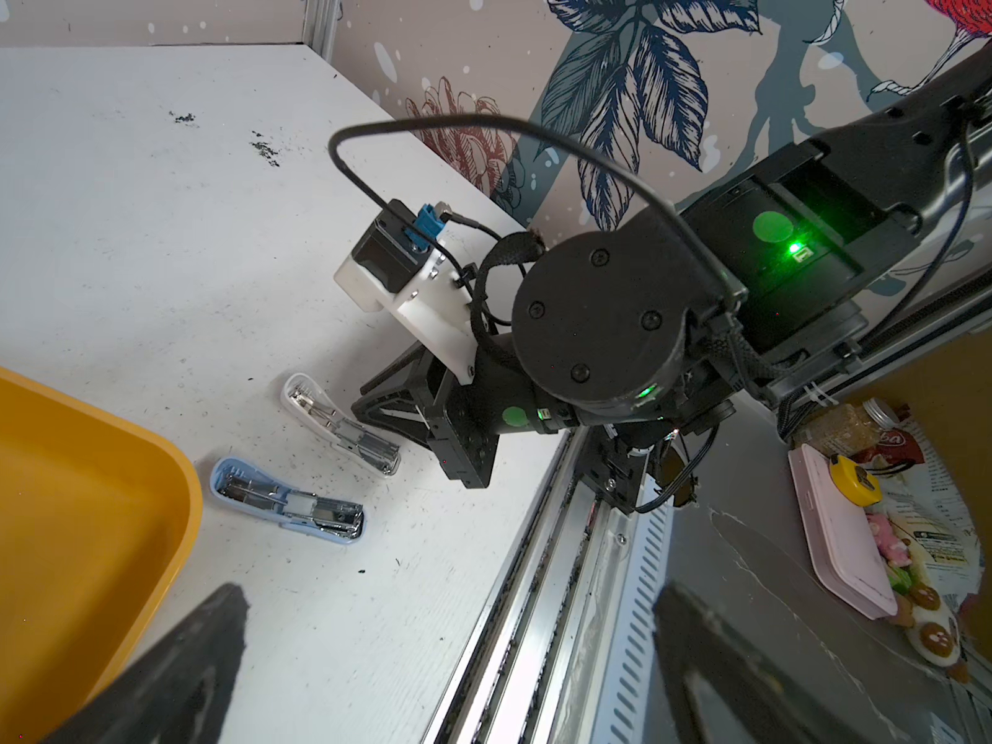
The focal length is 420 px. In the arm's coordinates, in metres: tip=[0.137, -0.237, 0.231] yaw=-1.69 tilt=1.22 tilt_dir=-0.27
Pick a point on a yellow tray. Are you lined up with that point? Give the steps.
Yellow tray: pixel (27, 525)
Going straight down, the gripper lands at: (297, 701)
Gap right in the picture ≈ -0.168 m
Gap up in the picture ≈ 0.072 m
Picture right, in the arm's axes = (cos(yaw), sin(yaw)) = (cos(-1.69), sin(-1.69)) = (-0.119, -0.993)
Picture up, in the arm's axes = (-sin(yaw), cos(yaw)) = (0.993, -0.119)
Move = gap right * picture right + gap up * picture up = -0.168 * (-0.119, -0.993) + 0.072 * (0.993, -0.119) = (0.091, 0.158) m
Target = tip + move = (0.137, -0.237) + (0.091, 0.158) = (0.228, -0.079) m
Distance to move = sqrt(0.091^2 + 0.158^2) = 0.182 m
Lined up (within 0.02 m)? 0.182 >= 0.02, so no
